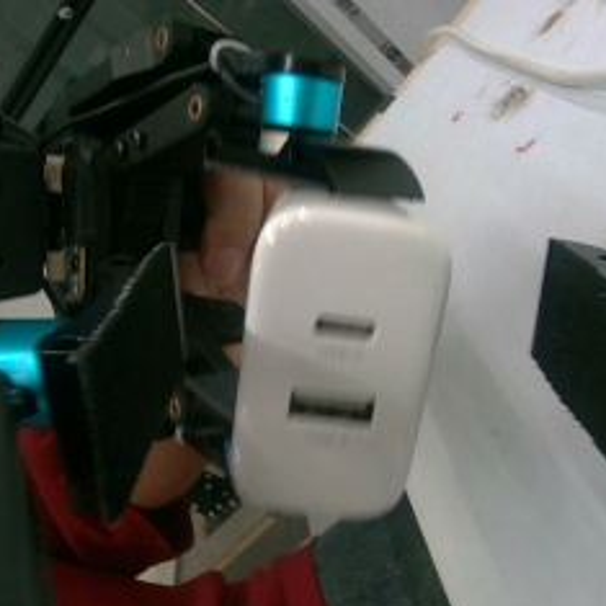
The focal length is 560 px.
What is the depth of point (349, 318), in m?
0.09
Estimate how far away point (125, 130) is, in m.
0.15
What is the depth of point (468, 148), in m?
0.35
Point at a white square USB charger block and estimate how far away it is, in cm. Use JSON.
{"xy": [349, 272], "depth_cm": 8.4}
